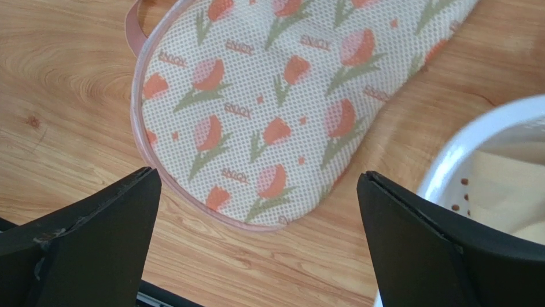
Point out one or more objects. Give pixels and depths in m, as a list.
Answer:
- basket (501, 114): 0.201 m
- bag (301, 58): 0.274 m

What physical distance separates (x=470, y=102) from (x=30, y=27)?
0.41 metres

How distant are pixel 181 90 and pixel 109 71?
10.0 centimetres

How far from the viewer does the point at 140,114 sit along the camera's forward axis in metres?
0.29

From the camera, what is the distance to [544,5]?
10.41 inches

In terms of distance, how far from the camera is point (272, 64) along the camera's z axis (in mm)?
280

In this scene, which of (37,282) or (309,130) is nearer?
(37,282)

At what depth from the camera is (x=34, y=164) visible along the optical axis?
37.9 cm

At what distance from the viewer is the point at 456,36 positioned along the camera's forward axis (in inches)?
10.98

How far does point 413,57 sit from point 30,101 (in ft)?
1.20

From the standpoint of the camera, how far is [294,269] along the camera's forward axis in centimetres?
33.2

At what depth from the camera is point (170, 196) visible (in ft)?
1.15

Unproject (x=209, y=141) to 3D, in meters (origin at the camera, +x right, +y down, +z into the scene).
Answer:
(-0.051, -0.010, 0.300)

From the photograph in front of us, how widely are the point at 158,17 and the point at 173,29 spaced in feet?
0.18

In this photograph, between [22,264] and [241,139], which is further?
[241,139]

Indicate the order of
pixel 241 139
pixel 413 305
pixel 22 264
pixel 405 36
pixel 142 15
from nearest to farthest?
pixel 22 264 → pixel 413 305 → pixel 405 36 → pixel 241 139 → pixel 142 15

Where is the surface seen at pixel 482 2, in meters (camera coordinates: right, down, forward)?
(0.154, -0.111, 0.272)

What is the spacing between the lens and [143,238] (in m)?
0.13
